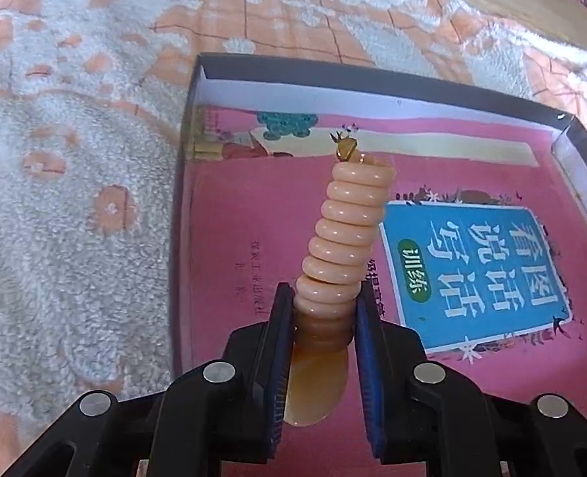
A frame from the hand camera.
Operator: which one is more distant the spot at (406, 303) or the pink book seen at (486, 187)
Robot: The more distant is the pink book seen at (486, 187).
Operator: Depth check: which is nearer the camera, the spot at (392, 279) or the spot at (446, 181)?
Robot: The spot at (392, 279) sits closer.
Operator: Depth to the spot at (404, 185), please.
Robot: Its depth is about 8.9 in.
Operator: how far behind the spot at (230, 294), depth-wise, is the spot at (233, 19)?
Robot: Around 4.8 in deeper.
